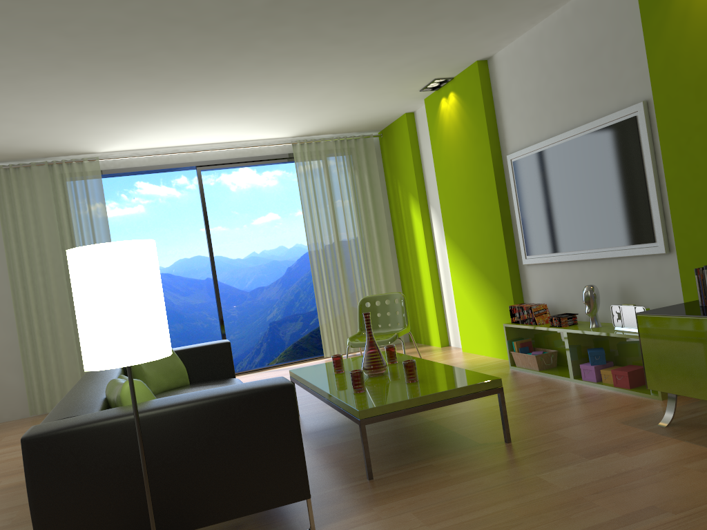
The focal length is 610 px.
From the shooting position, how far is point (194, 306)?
1287 cm

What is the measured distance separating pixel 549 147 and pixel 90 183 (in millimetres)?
4643

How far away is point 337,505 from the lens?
275cm

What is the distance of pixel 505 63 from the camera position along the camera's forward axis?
5.06 m

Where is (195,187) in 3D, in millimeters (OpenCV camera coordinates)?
(-3363, -1648, 12994)

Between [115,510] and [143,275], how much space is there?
929mm

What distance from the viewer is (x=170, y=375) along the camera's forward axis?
14.2ft

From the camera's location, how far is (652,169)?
147 inches

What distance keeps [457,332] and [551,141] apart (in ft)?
8.59

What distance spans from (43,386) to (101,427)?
4617 millimetres

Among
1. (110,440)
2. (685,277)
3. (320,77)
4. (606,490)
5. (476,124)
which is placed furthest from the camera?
(476,124)

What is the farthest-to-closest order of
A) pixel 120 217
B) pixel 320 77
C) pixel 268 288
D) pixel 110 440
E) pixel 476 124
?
pixel 268 288
pixel 120 217
pixel 476 124
pixel 320 77
pixel 110 440

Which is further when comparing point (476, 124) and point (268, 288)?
point (268, 288)

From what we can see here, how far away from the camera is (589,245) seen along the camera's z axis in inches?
171

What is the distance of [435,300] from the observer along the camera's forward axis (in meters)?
6.80

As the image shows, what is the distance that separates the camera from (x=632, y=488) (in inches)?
97.0

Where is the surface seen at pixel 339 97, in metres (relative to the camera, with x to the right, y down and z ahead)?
(-0.13, -1.58, 5.77)

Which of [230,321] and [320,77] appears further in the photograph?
[230,321]

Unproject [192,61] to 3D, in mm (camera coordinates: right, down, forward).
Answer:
(-1123, -1427, 4283)

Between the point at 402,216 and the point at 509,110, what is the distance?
2.40 metres

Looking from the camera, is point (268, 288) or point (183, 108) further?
point (268, 288)

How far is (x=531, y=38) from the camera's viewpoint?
468 cm

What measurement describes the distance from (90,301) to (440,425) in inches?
96.3
